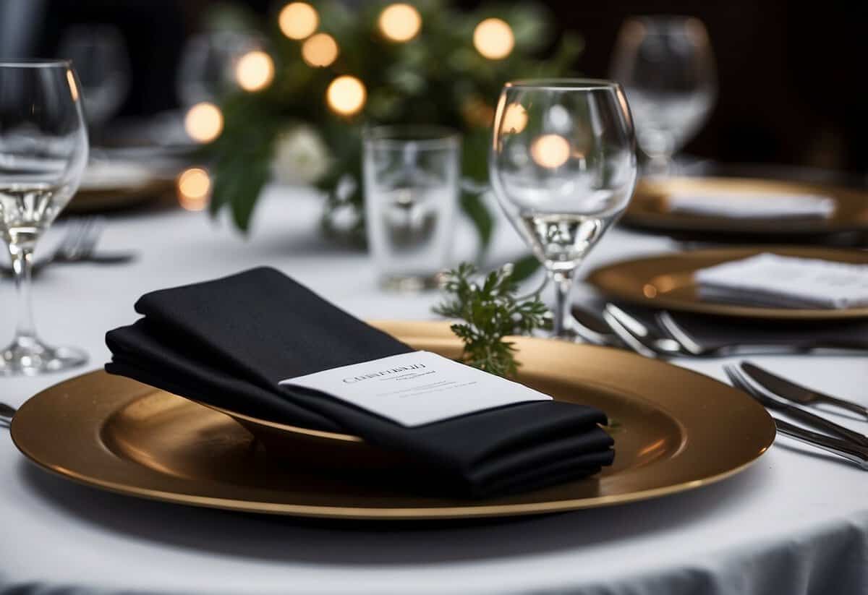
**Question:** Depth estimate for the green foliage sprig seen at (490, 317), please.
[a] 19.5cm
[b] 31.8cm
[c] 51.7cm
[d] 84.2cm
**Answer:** [d] 84.2cm

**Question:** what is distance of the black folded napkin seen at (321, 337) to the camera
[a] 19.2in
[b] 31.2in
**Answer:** [b] 31.2in

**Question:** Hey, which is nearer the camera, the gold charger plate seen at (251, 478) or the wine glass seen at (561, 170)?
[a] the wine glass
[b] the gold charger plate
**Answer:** [b] the gold charger plate

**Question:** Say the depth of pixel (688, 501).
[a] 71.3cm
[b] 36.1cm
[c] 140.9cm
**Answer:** [a] 71.3cm

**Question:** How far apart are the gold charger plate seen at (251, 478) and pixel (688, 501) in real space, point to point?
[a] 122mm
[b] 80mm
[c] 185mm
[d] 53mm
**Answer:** [c] 185mm

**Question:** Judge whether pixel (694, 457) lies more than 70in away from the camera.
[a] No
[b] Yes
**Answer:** [a] No

